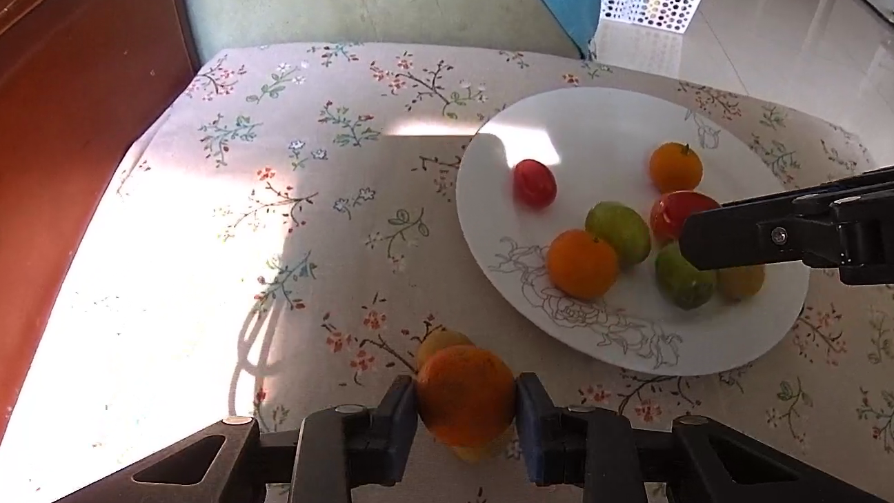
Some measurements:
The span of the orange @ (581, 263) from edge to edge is 3.1 centimetres.
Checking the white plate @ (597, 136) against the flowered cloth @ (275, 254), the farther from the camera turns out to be the white plate.
